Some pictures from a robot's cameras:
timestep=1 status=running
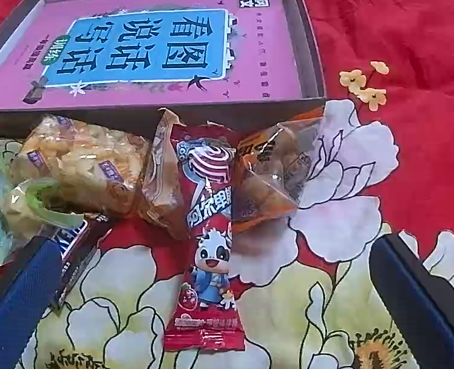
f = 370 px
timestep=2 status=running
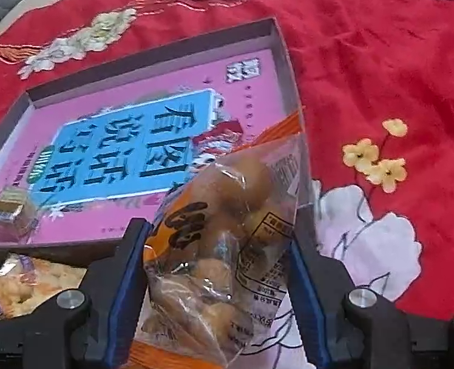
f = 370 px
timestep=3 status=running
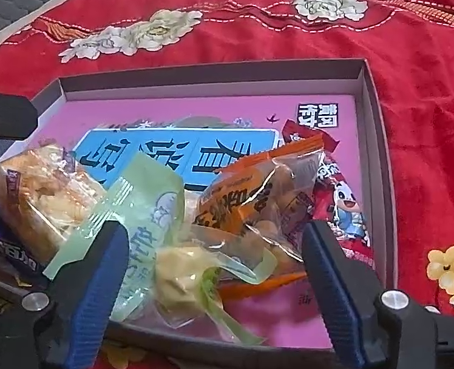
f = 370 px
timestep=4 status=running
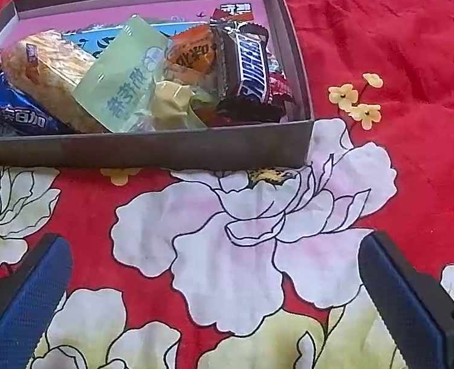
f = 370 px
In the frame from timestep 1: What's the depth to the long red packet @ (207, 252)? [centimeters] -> 17.1 cm.
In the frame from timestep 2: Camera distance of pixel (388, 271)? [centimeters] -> 16.6 cm.
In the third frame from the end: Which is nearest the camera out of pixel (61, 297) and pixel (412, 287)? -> Pixel (61, 297).
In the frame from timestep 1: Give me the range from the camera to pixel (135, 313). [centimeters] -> 18.2 cm.
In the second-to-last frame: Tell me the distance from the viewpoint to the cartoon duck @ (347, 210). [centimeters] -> 16.9 cm.
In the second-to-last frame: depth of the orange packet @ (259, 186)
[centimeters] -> 16.7 cm.
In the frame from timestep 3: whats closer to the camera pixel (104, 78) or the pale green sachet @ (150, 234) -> The pale green sachet @ (150, 234).
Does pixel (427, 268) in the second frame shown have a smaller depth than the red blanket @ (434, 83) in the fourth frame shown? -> Yes.
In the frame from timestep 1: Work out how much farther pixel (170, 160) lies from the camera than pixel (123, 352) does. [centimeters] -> 4.1 cm.
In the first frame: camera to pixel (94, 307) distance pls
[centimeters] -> 18.3 cm.
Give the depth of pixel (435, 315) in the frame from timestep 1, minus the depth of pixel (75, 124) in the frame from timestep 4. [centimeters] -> -14.8 cm.
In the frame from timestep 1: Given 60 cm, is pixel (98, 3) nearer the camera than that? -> Yes.
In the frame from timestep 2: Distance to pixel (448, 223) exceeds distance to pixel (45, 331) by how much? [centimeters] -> 10.1 cm.
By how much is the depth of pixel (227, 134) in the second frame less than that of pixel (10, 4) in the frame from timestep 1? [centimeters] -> 9.9 cm.
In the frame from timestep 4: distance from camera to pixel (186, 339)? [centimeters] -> 16.1 cm.
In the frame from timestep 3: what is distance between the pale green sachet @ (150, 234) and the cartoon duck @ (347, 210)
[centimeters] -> 9.2 cm.
